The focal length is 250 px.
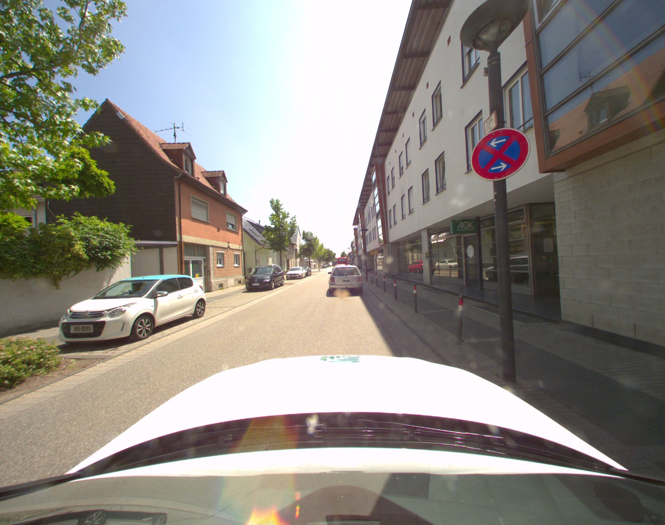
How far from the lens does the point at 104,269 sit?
9050 millimetres

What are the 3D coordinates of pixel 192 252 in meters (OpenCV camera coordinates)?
(-9.24, -0.55, 15.87)

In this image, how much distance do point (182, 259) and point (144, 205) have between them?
11.5 ft

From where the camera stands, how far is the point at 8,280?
673 cm

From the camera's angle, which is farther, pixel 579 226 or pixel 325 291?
pixel 325 291

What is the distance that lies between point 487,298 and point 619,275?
393 centimetres

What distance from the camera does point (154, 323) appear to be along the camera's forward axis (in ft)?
20.1

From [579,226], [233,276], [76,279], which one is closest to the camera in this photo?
[579,226]

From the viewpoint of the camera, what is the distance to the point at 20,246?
6805mm

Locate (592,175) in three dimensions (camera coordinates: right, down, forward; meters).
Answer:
(4.18, -1.38, 4.09)

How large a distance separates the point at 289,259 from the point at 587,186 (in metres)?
44.6

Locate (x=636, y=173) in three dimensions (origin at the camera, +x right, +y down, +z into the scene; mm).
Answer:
(4186, -1212, 3484)

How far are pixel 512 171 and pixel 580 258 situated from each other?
113 inches

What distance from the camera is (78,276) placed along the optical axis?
28.0 ft

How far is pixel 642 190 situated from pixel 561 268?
5.74 feet

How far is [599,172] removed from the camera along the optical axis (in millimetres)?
3986

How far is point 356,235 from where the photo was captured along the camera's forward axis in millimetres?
61632

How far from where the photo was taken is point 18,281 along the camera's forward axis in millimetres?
6894

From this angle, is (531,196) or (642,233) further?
(531,196)

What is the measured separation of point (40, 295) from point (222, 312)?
5.05 meters

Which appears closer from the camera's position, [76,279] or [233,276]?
[76,279]

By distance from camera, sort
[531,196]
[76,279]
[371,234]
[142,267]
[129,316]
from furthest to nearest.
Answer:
[371,234], [142,267], [76,279], [531,196], [129,316]

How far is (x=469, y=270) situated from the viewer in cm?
1110
